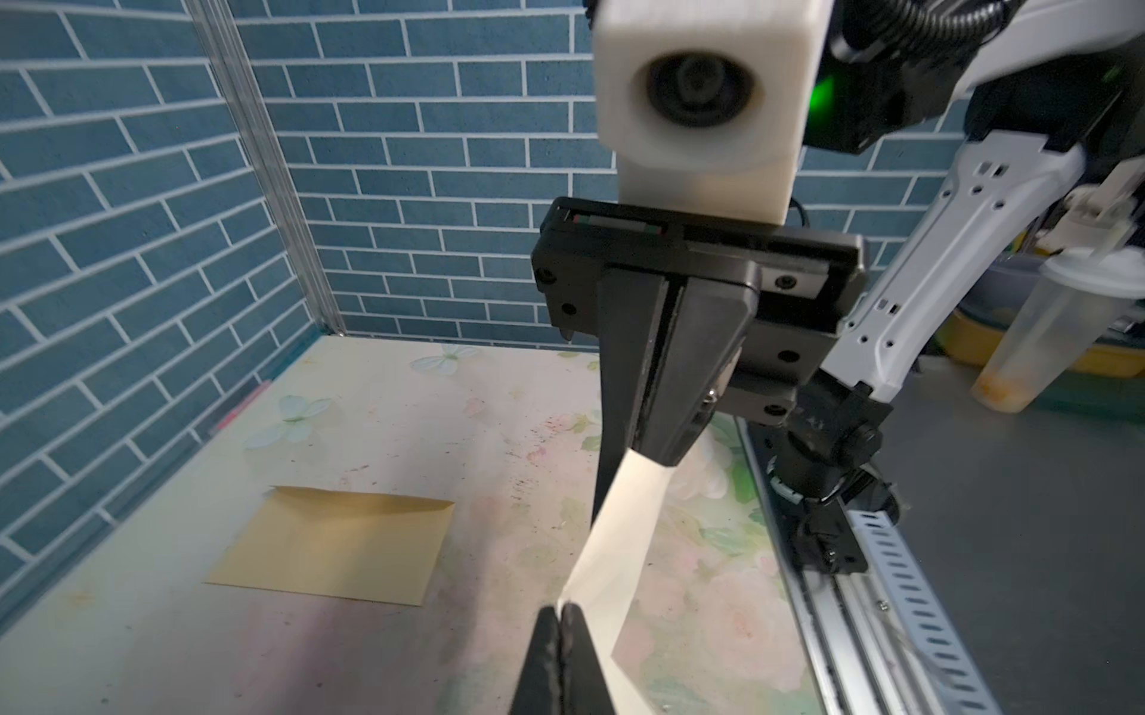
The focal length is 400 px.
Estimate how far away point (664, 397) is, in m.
0.11
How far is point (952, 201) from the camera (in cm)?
31.1
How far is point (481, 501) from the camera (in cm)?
46.6
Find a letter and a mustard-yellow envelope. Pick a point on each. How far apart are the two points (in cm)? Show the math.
Letter: pixel (619, 526), depth ≈ 10.8 cm
Mustard-yellow envelope: pixel (334, 544), depth ≈ 42.7 cm
Difference across the image ≈ 27.9 cm
Depth difference = 42.7 - 10.8 = 31.9 cm
Straight-line distance = √(difference across the image² + depth difference²) = √(27.9² + 31.9²) = 42.4 cm
